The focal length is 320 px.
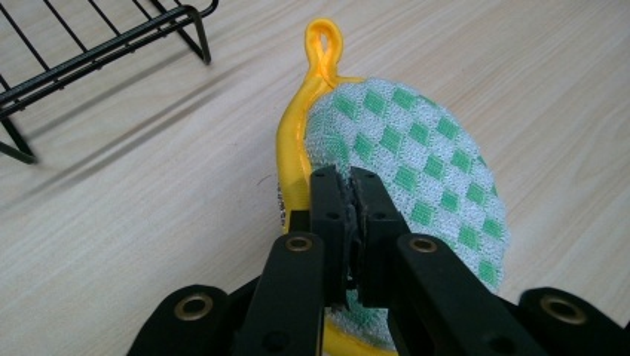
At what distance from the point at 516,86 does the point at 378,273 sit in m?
0.20

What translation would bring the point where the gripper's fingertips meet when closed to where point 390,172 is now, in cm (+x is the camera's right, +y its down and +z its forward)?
(2.1, -0.9, 1.9)

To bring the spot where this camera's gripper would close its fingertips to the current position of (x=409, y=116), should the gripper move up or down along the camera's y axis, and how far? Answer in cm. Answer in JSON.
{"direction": "up", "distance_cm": 3.4}

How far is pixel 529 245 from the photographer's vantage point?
0.592 feet

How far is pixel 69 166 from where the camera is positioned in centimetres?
16.7

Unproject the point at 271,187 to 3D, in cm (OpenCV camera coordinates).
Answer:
(-2.3, 0.6, 17.5)

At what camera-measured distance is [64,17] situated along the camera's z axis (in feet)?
0.65

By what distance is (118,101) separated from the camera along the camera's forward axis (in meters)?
0.18

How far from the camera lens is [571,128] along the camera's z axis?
0.697ft

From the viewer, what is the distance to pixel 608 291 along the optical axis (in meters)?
0.18

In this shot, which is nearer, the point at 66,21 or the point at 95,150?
the point at 95,150

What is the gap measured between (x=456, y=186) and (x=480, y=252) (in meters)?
0.03

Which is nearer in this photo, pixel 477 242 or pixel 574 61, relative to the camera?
pixel 477 242

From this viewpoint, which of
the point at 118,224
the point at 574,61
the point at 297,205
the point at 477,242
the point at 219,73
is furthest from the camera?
the point at 574,61

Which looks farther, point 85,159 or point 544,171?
point 544,171

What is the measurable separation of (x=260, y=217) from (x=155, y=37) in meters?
0.10

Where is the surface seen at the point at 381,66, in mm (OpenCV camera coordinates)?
(45, -74, 212)

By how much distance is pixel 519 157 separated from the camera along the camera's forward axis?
20.0 cm

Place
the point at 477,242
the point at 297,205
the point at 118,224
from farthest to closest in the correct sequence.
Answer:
the point at 118,224
the point at 477,242
the point at 297,205

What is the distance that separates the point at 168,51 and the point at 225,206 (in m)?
0.11

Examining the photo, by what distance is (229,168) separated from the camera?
17.6 centimetres

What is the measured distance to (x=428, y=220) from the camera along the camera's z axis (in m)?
0.13

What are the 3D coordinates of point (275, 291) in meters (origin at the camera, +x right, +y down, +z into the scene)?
(-0.007, 0.021, 0.058)

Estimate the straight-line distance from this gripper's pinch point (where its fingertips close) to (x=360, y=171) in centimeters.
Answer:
1.1

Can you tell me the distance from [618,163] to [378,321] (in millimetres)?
218

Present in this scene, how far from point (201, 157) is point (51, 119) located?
85mm

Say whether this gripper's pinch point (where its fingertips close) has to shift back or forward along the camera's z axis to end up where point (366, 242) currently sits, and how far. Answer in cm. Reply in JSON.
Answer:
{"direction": "back", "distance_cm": 3.2}
